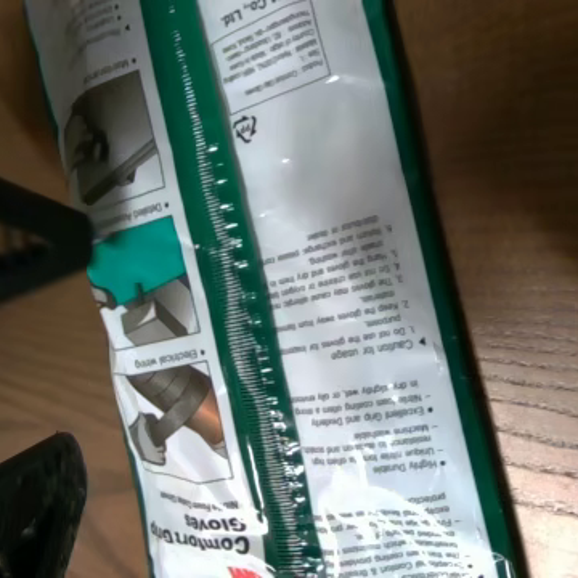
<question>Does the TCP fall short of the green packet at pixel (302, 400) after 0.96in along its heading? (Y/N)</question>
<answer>Y.</answer>
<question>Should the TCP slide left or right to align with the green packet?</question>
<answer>Left.</answer>
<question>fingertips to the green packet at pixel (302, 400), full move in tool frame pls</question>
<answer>Left 0.4in, then down 0.9in, then forward 2.1in.</answer>
